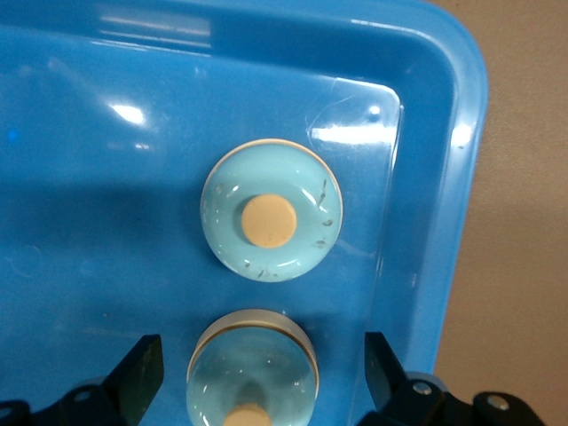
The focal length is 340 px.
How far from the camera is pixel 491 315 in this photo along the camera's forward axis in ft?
0.59

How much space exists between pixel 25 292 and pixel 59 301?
0.058ft

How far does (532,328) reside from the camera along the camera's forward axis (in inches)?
7.07

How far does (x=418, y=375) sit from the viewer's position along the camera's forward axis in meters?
0.14

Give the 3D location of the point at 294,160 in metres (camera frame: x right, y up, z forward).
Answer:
(0.003, 0.021, 0.134)

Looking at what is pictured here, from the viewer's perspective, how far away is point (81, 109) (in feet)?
0.53

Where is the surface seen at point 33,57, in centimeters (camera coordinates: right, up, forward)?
(-11.6, 7.2, 15.7)

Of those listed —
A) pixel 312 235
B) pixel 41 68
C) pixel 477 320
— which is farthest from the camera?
pixel 477 320

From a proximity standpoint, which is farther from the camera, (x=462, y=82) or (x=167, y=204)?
(x=167, y=204)

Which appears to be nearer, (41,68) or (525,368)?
(41,68)

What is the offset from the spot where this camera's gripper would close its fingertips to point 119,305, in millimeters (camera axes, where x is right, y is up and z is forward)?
(-74, 13, 9)

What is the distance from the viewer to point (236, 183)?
0.13 meters

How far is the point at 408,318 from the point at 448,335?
0.05 meters

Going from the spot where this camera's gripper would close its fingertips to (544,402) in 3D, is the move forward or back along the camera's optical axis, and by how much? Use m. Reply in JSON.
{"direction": "forward", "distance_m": 0.021}

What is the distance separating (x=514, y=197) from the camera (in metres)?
0.17

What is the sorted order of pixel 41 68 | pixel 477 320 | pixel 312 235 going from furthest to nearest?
pixel 477 320 > pixel 41 68 > pixel 312 235

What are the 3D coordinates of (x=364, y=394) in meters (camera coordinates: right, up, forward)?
(0.040, -0.091, 0.173)

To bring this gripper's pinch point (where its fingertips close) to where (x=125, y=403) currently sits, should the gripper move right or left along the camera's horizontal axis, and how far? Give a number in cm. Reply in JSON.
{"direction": "left", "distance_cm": 4.3}

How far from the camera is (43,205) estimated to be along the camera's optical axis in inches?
6.53

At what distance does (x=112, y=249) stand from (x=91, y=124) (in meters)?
0.06

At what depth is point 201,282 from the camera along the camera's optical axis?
0.17 meters

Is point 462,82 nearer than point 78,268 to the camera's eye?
Yes

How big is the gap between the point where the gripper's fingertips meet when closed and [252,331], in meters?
0.01

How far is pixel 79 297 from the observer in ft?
0.56

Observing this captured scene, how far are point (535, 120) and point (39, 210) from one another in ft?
0.81

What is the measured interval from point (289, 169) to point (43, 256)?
0.13m

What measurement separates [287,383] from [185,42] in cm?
15.4
